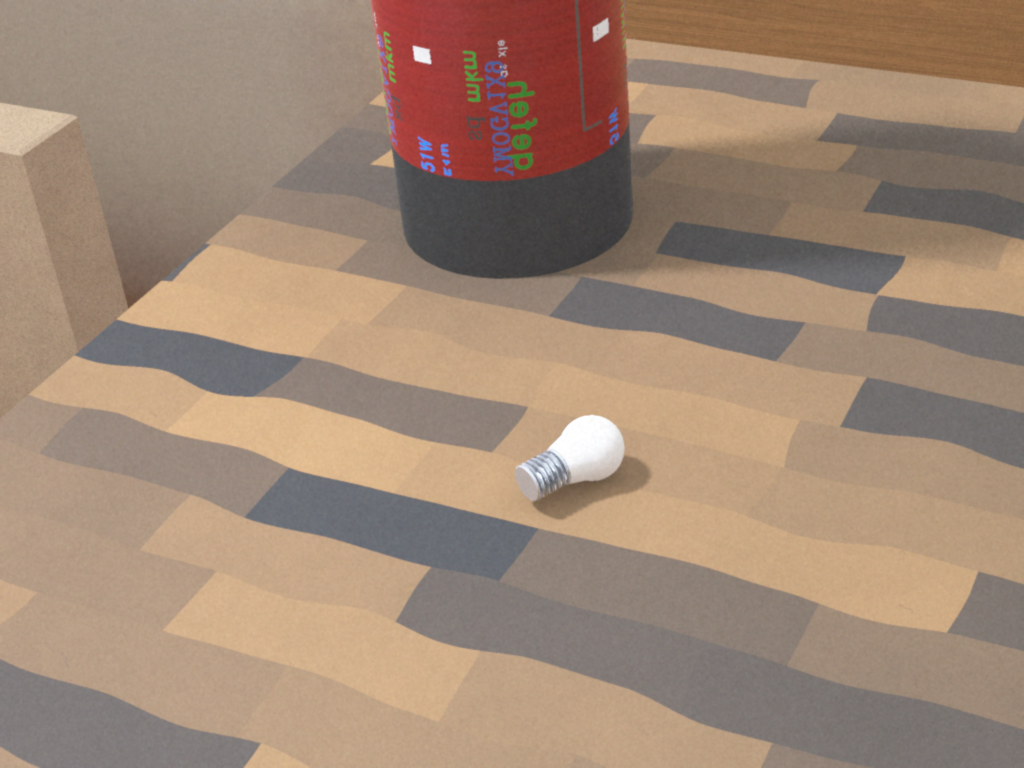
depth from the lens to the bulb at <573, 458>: 474 mm
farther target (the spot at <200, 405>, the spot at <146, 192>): The spot at <146, 192>
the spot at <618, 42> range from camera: 560 mm
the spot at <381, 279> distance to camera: 591 mm
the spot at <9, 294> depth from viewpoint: 1760 mm
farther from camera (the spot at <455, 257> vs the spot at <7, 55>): The spot at <7, 55>
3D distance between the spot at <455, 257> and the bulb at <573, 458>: 136 mm
